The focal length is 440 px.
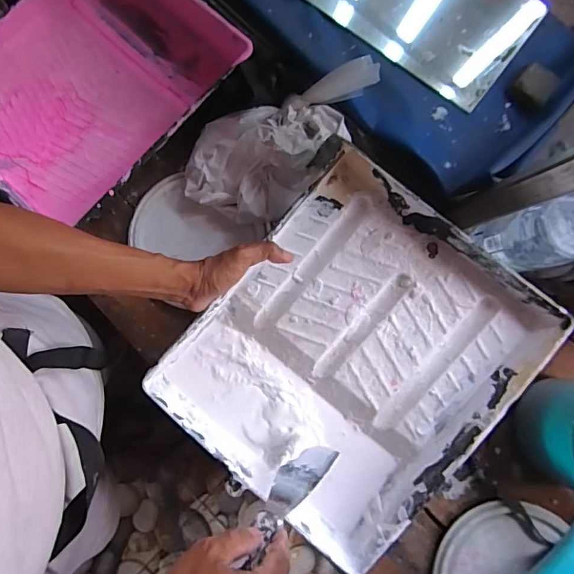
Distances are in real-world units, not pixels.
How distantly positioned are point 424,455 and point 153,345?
1.076 feet

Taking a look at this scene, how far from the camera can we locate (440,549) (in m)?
0.593

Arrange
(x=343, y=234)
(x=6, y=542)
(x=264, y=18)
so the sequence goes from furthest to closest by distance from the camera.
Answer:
(x=264, y=18), (x=343, y=234), (x=6, y=542)

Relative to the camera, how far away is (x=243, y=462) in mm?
518

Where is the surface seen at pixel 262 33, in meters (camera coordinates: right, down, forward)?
(-0.034, -0.350, 0.567)

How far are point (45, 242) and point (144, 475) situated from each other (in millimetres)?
1069

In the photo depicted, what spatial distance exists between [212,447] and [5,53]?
1.852 ft

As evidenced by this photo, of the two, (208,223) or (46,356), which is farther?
(208,223)

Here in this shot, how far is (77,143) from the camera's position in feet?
1.749

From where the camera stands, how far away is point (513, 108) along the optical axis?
64.3cm

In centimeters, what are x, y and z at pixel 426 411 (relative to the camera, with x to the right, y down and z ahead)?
(14.5, 13.0, 54.8)

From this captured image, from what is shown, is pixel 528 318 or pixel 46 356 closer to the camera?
pixel 46 356

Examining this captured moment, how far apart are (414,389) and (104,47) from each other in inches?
23.57

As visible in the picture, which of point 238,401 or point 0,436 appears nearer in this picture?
point 0,436

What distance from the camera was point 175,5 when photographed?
1.789 feet

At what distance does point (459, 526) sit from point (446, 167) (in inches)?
16.40

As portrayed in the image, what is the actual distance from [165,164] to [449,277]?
376 millimetres

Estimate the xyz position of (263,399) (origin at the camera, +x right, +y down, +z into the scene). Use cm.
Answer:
(-3.3, 12.6, 54.1)

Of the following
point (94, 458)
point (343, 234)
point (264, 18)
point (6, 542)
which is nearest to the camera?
point (6, 542)

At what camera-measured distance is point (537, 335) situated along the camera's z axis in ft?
1.768

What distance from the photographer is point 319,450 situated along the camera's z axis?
1.710ft

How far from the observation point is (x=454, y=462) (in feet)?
1.691

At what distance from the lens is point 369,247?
0.509m
